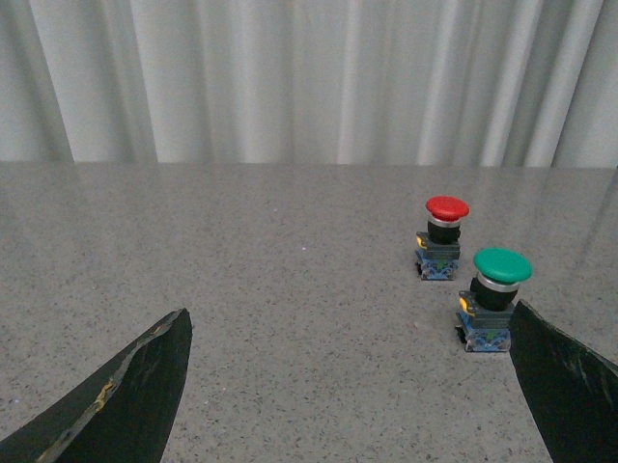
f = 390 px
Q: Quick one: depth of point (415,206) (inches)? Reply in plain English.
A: From the lens, point (415,206) is about 20.6 in away.
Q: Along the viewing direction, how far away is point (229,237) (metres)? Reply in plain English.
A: The distance from the camera to point (229,237) is 0.445 m.
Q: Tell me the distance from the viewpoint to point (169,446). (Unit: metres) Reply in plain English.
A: The depth of point (169,446) is 0.225 m.
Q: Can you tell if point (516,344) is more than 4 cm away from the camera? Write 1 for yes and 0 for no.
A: 1
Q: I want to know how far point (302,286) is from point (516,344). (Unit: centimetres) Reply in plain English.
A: In the real scene, point (302,286) and point (516,344) are separated by 27.3 cm, point to point.
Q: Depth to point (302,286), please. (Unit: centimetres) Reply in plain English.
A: The depth of point (302,286) is 36.3 cm.
